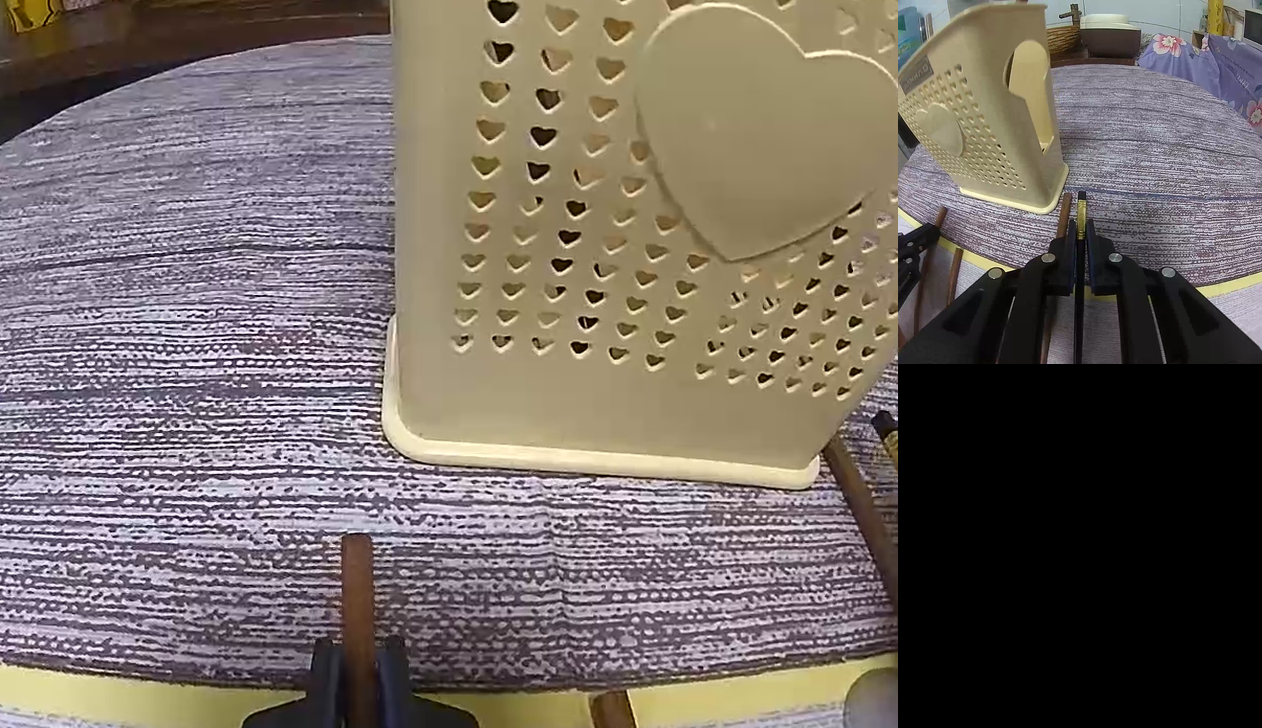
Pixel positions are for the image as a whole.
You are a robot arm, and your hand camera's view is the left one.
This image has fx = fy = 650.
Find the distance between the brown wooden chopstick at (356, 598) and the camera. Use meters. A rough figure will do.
The depth is 0.13 m.
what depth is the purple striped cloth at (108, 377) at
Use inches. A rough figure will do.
It's 7 in away.
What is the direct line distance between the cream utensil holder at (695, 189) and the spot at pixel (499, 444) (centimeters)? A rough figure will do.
It's about 8 cm.
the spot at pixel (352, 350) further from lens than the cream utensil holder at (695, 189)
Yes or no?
Yes
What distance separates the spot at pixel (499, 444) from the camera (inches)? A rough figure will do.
Around 6 in.
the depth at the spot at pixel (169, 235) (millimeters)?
Roughly 234 mm.
